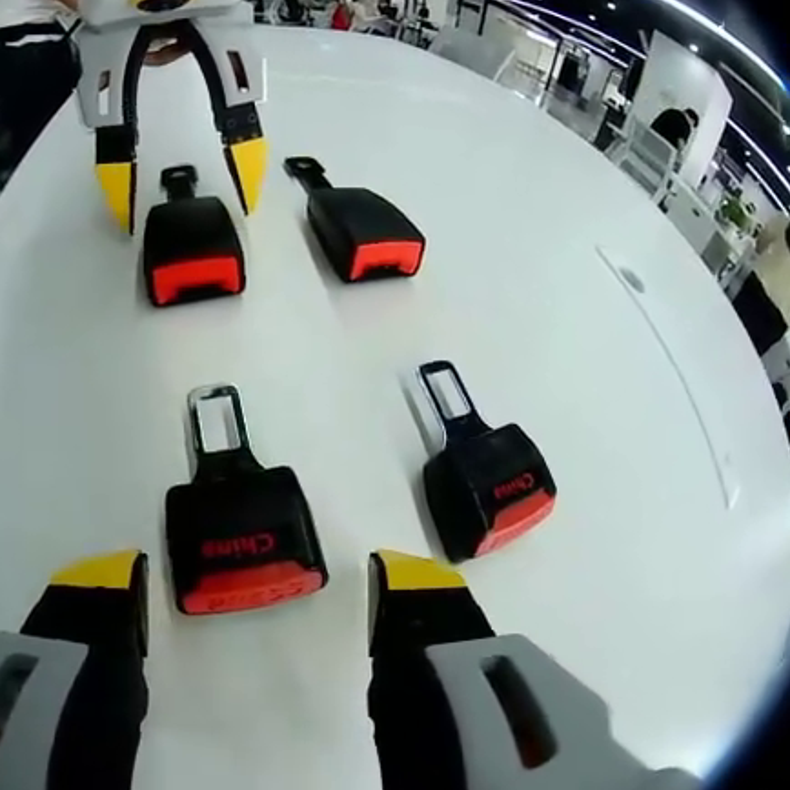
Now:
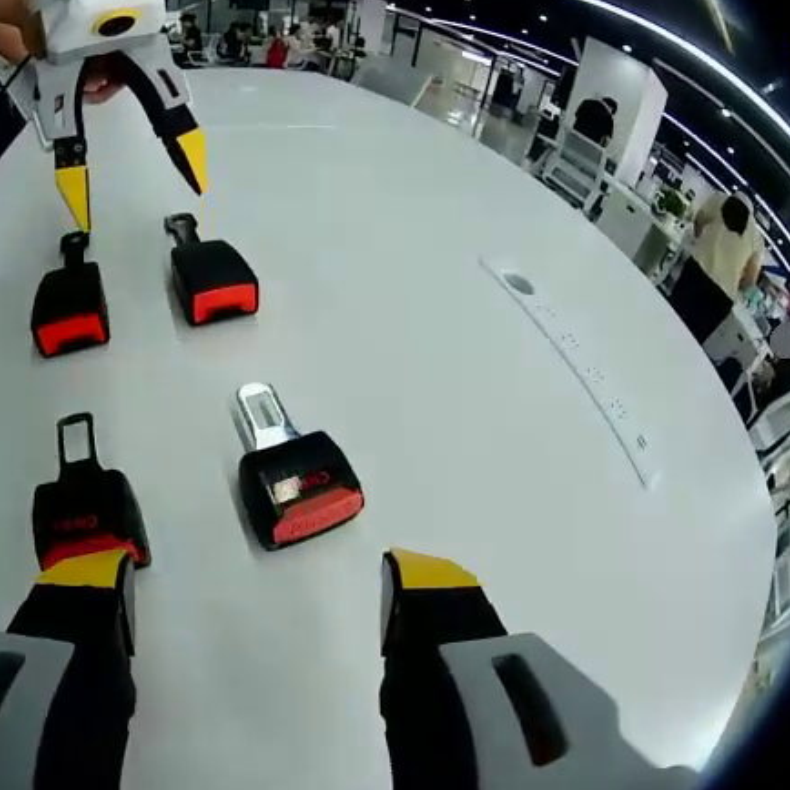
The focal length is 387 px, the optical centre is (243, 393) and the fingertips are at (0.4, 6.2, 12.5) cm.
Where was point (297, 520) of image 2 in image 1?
[503, 531]
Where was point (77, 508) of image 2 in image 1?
[241, 524]
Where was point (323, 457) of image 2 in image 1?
[524, 456]
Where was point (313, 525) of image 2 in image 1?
[512, 535]
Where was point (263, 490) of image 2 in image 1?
[467, 495]
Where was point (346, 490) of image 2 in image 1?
[546, 495]
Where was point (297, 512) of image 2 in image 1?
[502, 522]
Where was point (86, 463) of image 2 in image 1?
[235, 455]
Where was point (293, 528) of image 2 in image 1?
[496, 540]
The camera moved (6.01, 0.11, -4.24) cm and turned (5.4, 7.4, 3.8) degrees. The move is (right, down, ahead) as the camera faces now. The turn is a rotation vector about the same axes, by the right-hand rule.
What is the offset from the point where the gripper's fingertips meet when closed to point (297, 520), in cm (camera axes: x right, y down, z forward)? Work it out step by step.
Same point in image 1: (503, 531)
Lens distortion: too large to triangulate
Estimated depth: about 15.9 cm
Right of the camera: about 2.3 cm
Down from the camera: about 5.5 cm
From the fingertips = (right, down, depth) - fingertips = (2.3, 5.5, 15.9) - (0.4, 6.2, 12.5) = (1.9, -0.7, 3.4) cm
Is that point where the fingertips would close? no
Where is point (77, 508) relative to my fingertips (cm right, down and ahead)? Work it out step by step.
Same point in image 1: (241, 524)
Lens distortion: too large to triangulate
Estimated depth: about 15.6 cm
Right of the camera: about -7.4 cm
Down from the camera: about 5.2 cm
From the fingertips = (right, down, depth) - fingertips = (-7.4, 5.2, 15.6) - (0.4, 6.2, 12.5) = (-7.8, -1.0, 3.1) cm
Is that point where the fingertips would close? no
